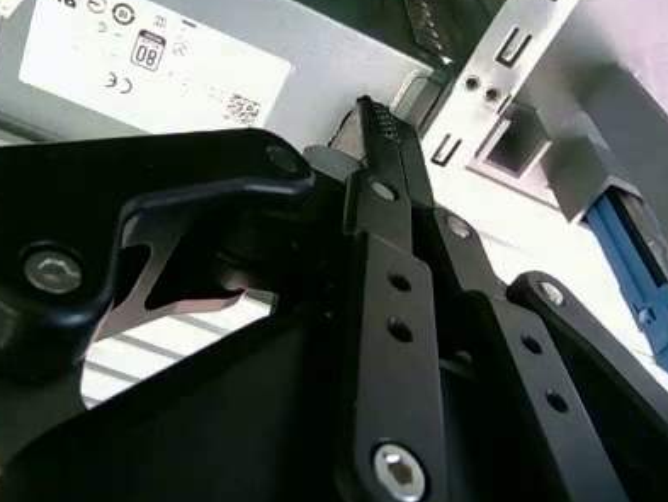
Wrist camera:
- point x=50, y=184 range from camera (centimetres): 8.4
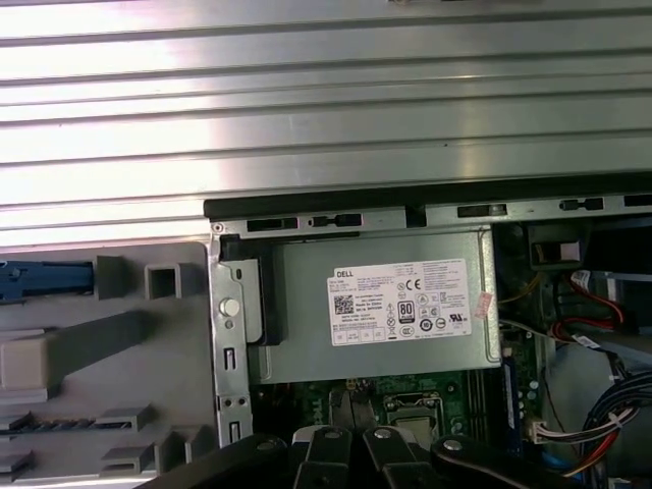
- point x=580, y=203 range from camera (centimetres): 21.5
